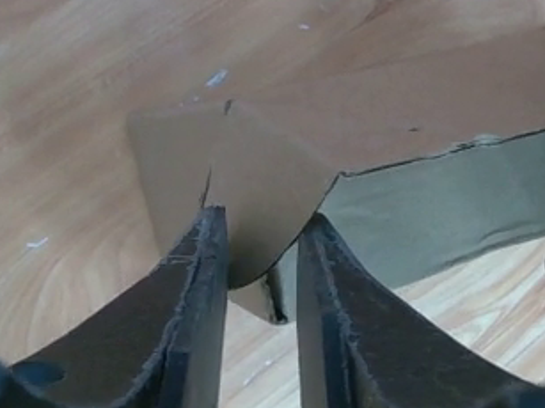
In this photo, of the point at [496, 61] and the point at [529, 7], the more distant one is the point at [529, 7].
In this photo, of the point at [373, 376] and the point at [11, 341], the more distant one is the point at [11, 341].
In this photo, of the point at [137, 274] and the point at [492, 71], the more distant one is the point at [137, 274].
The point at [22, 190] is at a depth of 23.7 cm.
